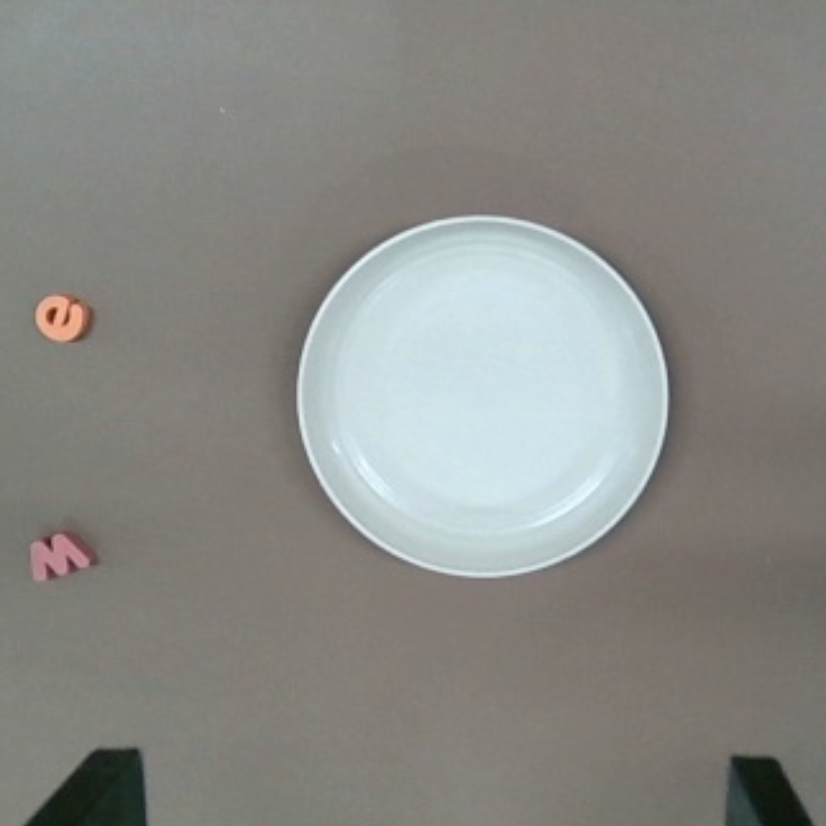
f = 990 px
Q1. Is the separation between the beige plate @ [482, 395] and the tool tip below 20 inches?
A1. yep

